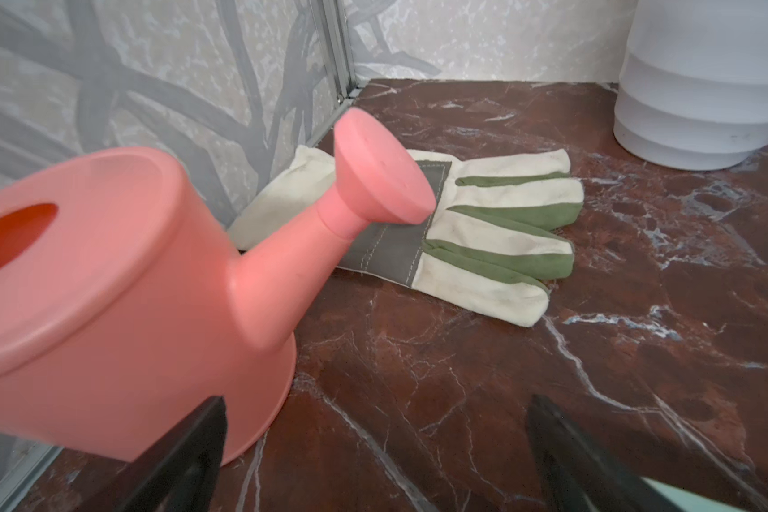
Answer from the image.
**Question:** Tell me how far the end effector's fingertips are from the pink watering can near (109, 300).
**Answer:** 8.1 cm.

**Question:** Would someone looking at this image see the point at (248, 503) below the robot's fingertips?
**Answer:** Yes.

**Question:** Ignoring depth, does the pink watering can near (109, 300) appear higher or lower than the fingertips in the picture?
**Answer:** Higher.

